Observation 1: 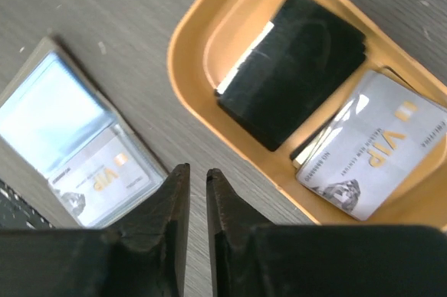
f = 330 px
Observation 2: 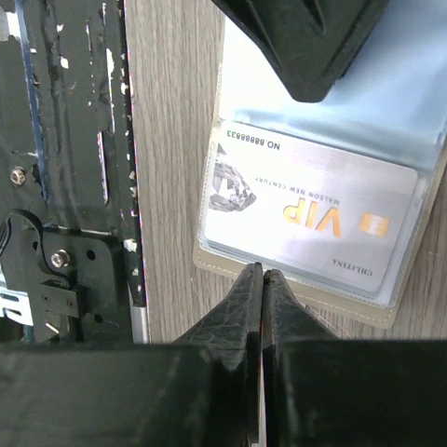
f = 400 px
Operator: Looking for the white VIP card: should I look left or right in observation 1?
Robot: right
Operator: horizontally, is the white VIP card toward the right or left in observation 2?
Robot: right
